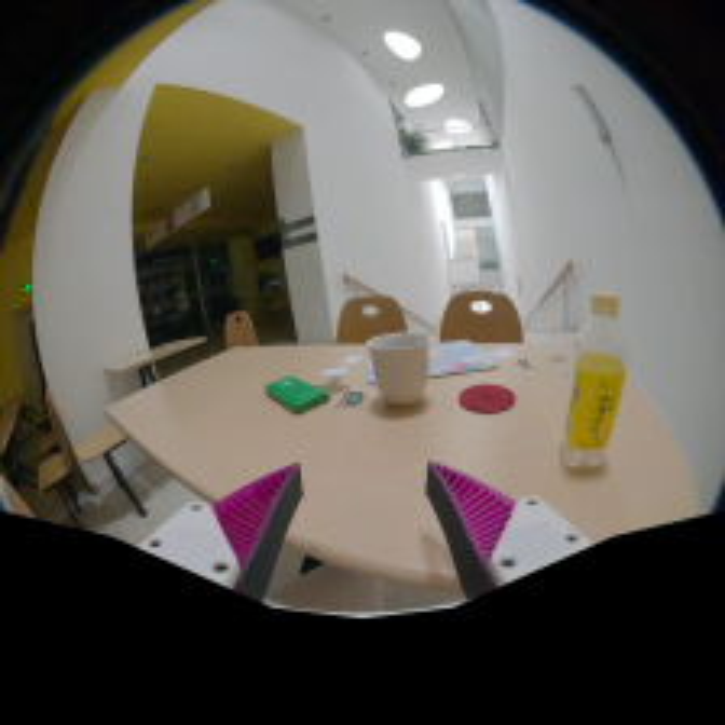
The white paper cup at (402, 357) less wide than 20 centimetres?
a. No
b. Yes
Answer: b.
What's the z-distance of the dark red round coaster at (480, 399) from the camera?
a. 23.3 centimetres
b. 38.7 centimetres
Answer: b.
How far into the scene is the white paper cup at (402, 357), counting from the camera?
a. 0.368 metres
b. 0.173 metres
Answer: a.
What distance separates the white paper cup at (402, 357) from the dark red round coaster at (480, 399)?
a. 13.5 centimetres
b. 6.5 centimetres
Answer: a.
